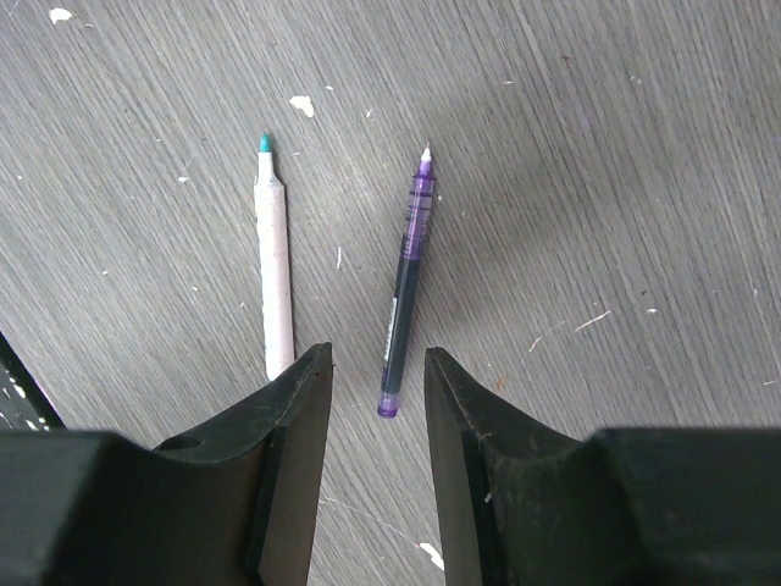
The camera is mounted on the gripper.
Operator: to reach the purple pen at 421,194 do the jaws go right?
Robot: yes
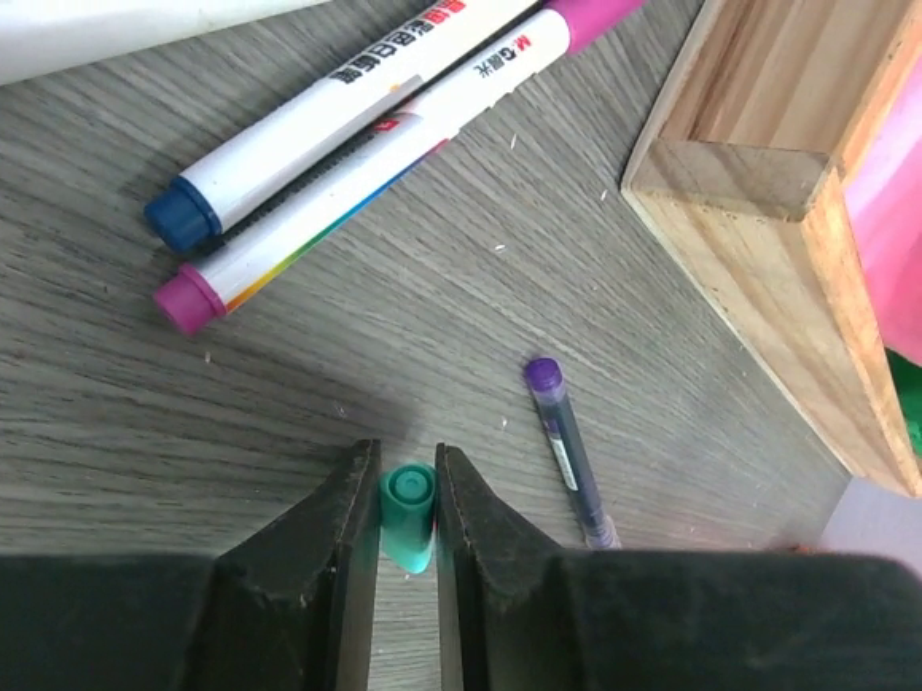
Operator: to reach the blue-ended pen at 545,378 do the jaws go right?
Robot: yes
